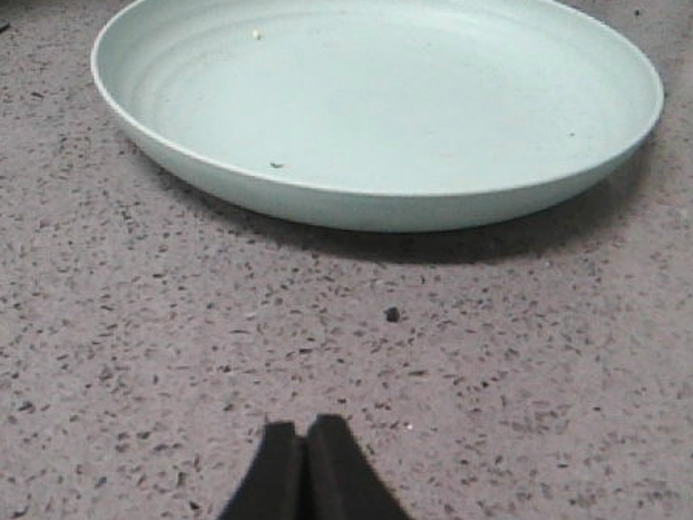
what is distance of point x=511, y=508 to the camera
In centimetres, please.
The camera is 16.0 cm from point x=511, y=508.

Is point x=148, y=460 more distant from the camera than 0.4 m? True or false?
false

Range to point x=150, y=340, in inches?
Looks like 7.5 in.

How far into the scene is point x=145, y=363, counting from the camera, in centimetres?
The camera is 18.5 cm from point x=145, y=363.

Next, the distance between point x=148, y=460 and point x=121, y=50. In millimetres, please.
179 mm or so.

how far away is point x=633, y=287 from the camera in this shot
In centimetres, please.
22.3 cm or so.

